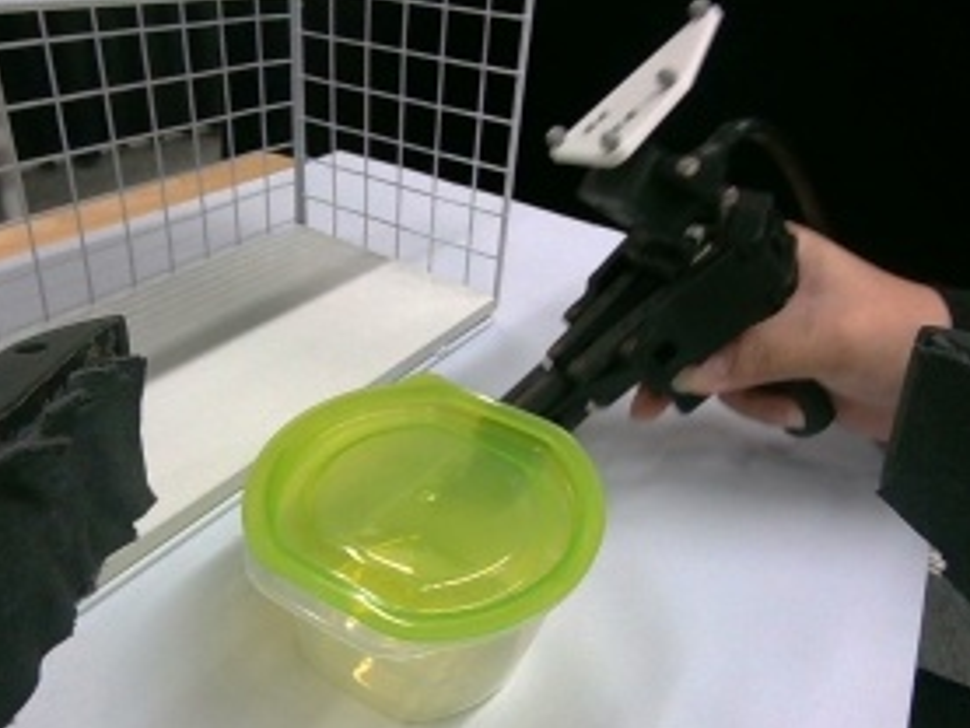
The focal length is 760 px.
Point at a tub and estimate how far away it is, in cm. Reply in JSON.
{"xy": [425, 509], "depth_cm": 23.5}
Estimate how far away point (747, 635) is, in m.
0.264
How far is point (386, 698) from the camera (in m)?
0.224
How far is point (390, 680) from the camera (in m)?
0.218
